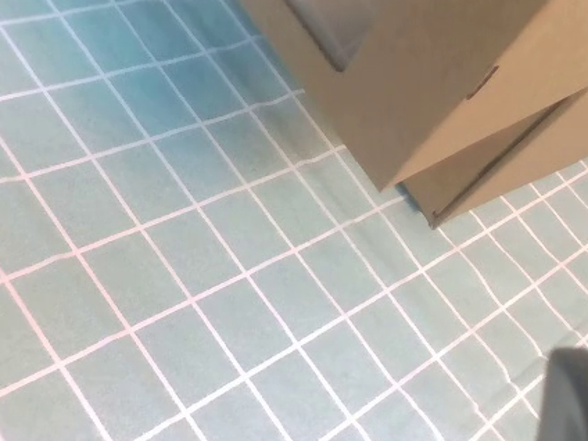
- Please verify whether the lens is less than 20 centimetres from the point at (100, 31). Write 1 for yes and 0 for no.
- 0
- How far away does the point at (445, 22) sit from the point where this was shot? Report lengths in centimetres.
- About 29.6 centimetres from the camera.
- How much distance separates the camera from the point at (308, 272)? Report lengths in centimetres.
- About 47.4 centimetres from the camera.
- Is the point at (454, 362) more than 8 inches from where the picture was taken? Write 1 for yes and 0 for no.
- 1
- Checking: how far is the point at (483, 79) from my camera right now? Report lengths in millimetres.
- It's 297 millimetres away.
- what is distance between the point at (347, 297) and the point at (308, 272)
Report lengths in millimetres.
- About 27 millimetres, straight-line.
